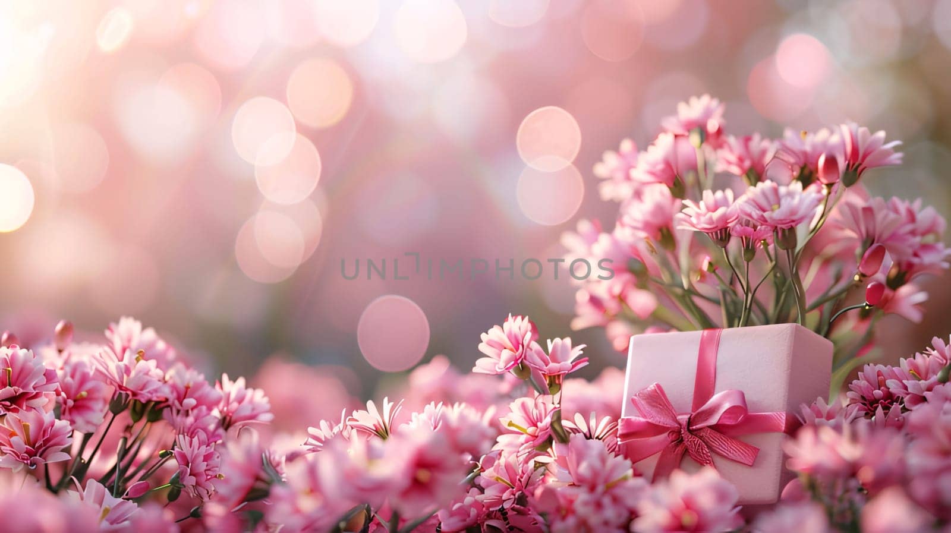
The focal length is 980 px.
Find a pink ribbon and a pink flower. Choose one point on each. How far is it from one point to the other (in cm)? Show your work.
Pink ribbon: at (696, 423), depth ≈ 43.7 cm
Pink flower: at (779, 204), depth ≈ 43.9 cm
Offset across the image ≈ 10.5 cm
Depth offset = 43.9 - 43.7 = 0.2 cm
Total distance = sqrt(offset across the image^2 + depth offset^2) = sqrt(10.5^2 + 0.2^2) = 10.5 cm
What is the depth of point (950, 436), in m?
0.334
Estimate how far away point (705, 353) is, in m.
0.454
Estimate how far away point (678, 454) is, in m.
0.443
